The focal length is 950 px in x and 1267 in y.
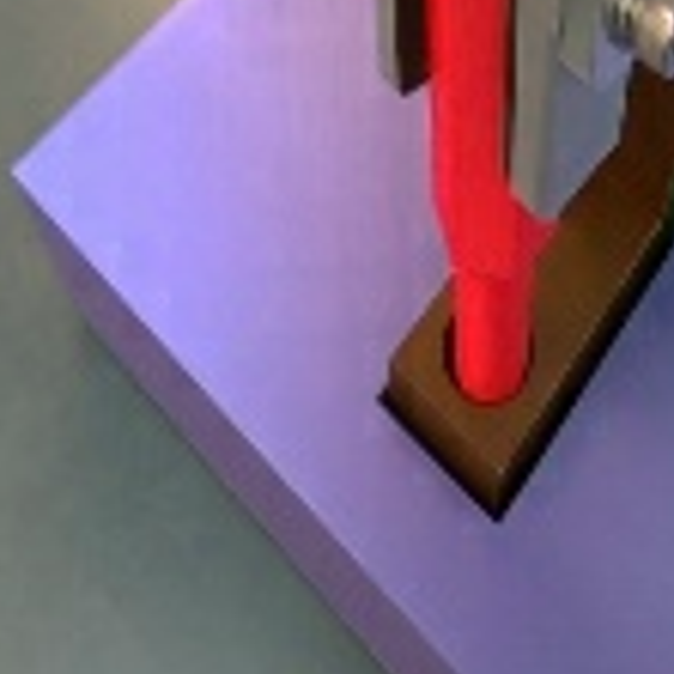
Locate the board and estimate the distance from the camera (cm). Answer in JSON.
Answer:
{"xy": [294, 337], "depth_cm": 21.4}

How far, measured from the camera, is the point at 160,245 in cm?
22.5

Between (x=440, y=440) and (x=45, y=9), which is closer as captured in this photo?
(x=440, y=440)

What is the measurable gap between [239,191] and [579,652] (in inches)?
4.38

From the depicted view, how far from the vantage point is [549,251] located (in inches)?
8.14

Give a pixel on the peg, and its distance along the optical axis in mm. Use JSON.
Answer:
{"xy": [476, 154], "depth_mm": 157}

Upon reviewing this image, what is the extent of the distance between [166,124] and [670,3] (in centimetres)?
15.1

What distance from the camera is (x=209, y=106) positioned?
239 mm

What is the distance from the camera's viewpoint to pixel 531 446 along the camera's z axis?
0.20m

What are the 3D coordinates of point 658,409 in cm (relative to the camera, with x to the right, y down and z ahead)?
(7.0, 1.2, 20.0)

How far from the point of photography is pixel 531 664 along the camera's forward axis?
0.18 metres

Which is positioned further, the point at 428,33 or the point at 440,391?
the point at 440,391

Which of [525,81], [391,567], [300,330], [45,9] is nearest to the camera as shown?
[525,81]

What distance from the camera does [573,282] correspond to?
0.667 feet

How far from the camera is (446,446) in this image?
0.20 m

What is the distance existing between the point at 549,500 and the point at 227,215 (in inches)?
3.54

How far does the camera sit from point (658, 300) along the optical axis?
0.21 metres

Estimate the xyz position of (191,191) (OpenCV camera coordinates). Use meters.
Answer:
(-0.034, -0.026, 0.230)
